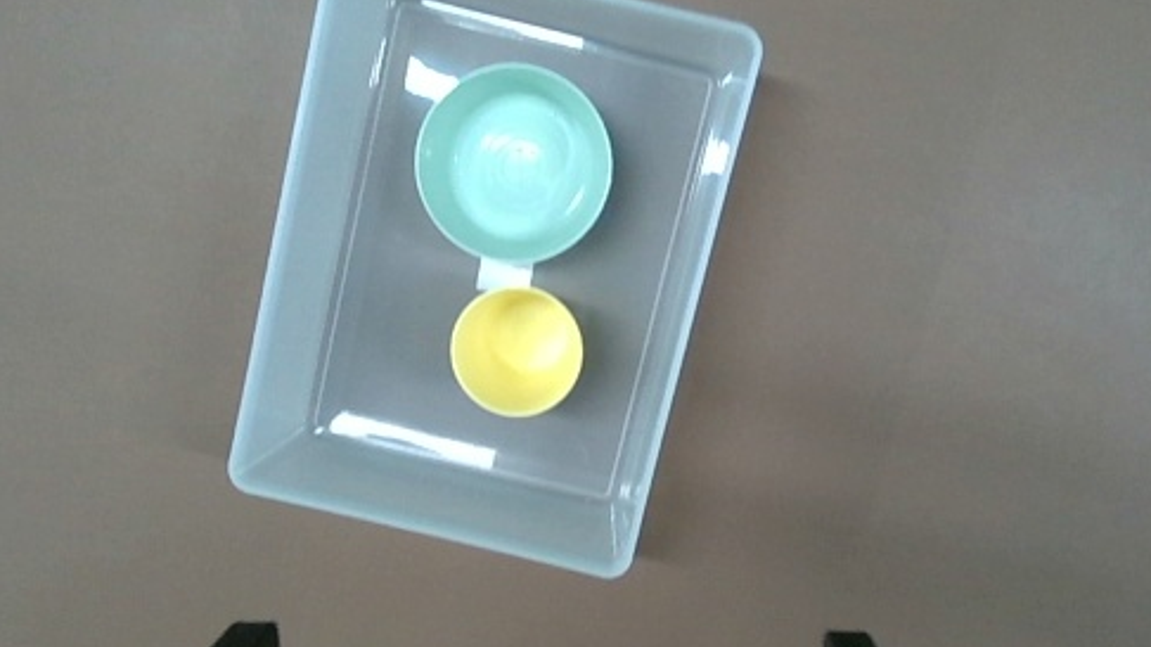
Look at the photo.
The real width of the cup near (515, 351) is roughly 79 millimetres.
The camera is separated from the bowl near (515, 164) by 606 millimetres.
